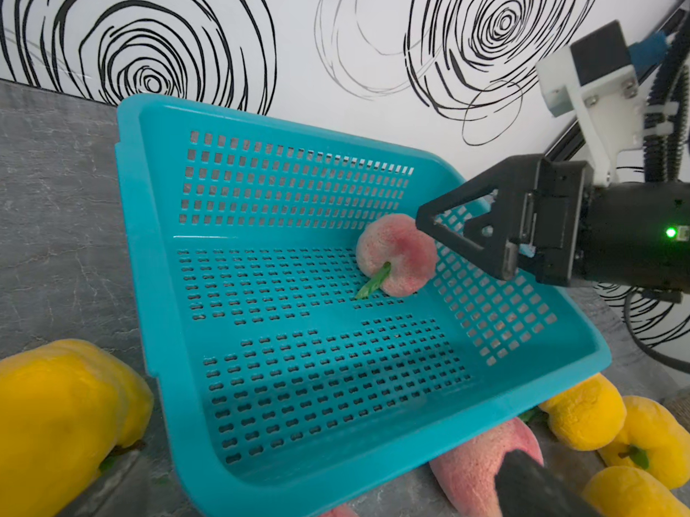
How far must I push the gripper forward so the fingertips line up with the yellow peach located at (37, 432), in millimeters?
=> 36 millimeters
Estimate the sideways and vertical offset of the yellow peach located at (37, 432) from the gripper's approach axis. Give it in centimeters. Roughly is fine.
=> left 11 centimeters, then down 3 centimeters
